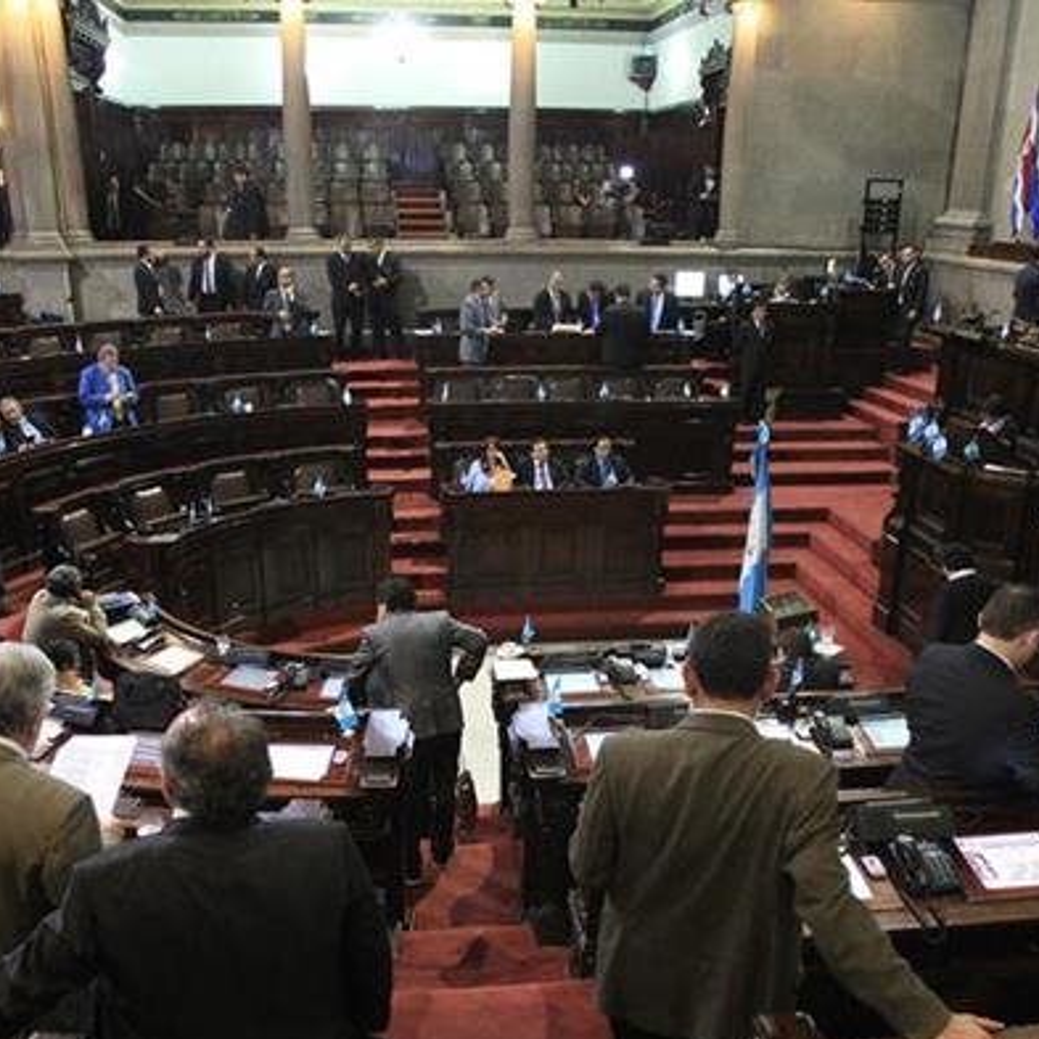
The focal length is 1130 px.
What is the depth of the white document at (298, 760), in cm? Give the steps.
Edge pixels: (268, 750), (336, 751)
True size ≈ 27.4 cm
Size in the image = √((336 − 268)² + (751 − 750)²) = 68 px
Depth = focal length × true size ÷ size in the image = 1130 × 27.4 ÷ 68 = 455.3 cm
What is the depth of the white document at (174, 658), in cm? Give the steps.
Edge pixels: (153, 672), (196, 649)
True size ≈ 24.3 cm
Size in the image = √((196 − 153)² + (672 − 649)²) = 49 px
Depth = focal length × true size ÷ size in the image = 1130 × 24.3 ÷ 49 = 560.4 cm
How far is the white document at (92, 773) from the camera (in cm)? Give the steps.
Edge pixels: (102, 734), (102, 824)
True size ≈ 22.1 cm
Size in the image = 824 − 734 = 90 px
Depth = focal length × true size ÷ size in the image = 1130 × 22.1 ÷ 90 = 277.5 cm
